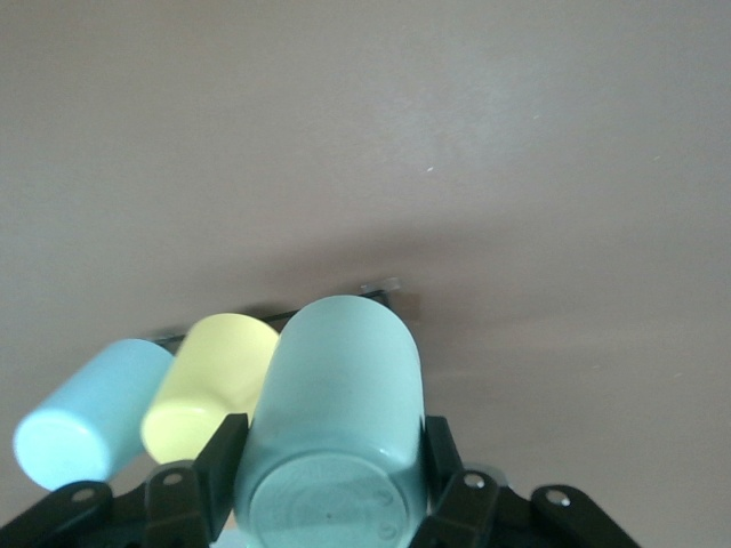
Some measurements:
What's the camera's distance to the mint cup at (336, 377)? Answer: 14.6 centimeters
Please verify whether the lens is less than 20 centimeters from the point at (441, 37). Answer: Nope
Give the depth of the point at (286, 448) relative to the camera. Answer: 12.3 centimeters
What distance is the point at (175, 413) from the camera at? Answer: 24.0 centimeters
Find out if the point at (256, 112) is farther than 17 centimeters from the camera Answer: Yep
